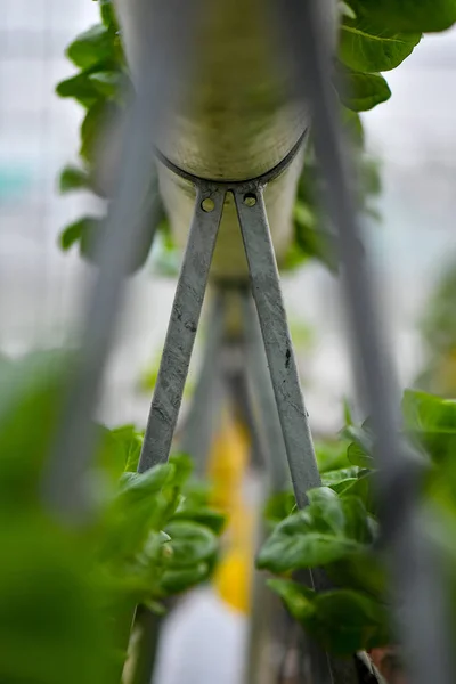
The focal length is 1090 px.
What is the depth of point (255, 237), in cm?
100.3
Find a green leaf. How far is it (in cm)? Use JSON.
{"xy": [336, 617], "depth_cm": 86.2}
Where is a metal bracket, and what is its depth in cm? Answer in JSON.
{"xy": [266, 319], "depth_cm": 99.0}
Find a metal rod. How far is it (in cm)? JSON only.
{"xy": [277, 341], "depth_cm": 98.7}
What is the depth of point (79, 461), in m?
0.703
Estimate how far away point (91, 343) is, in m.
0.716
